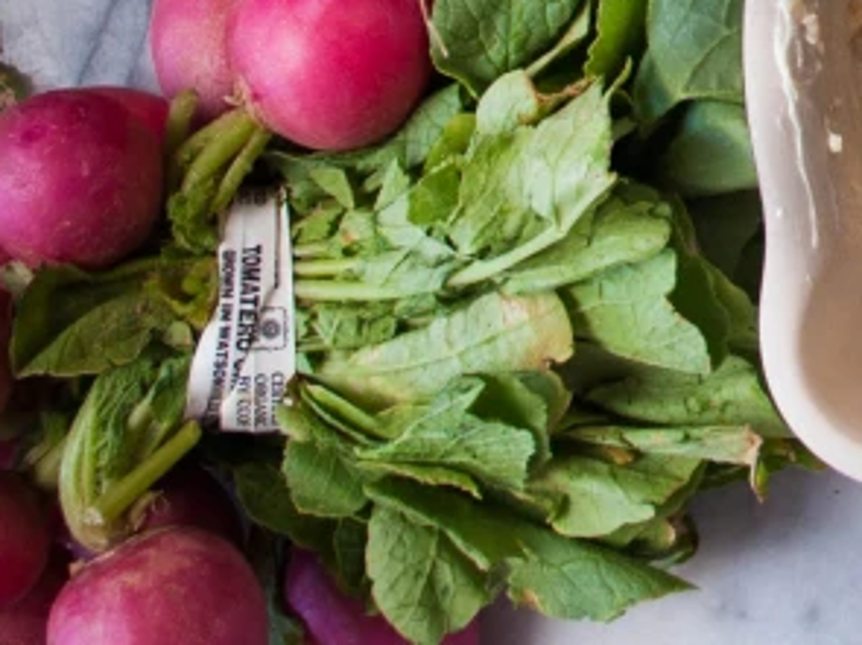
**How far off is the green leaf at (x=536, y=558) from whoever took this picture?**
523 mm

**What's the distance from my viewpoint to the leafy green bunch at (x=495, y=267)?**
509 mm

